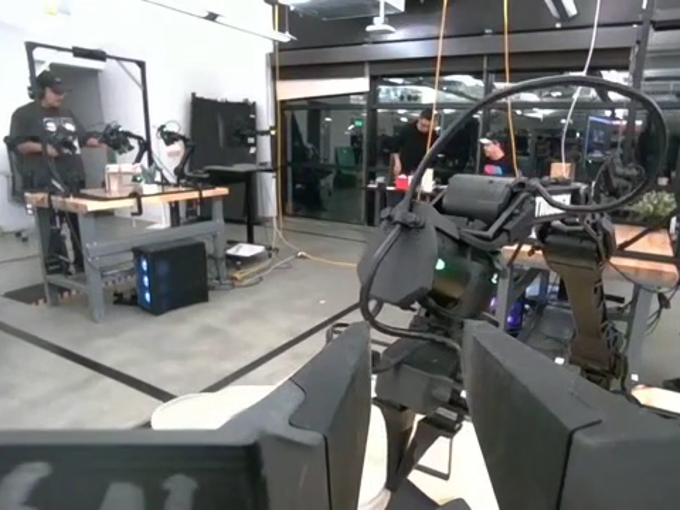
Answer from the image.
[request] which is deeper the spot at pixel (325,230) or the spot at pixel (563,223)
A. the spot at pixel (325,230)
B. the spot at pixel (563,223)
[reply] A.
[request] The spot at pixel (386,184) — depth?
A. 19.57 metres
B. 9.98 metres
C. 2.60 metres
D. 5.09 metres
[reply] D.
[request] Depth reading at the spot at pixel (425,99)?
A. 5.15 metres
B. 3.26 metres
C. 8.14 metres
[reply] A.
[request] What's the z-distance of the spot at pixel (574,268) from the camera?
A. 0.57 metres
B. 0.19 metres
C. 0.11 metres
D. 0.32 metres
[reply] A.
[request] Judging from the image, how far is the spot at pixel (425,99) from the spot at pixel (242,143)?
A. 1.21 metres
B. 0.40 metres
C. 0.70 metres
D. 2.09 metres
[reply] D.
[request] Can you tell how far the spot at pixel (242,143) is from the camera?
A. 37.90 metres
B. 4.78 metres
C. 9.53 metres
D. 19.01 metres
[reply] B.
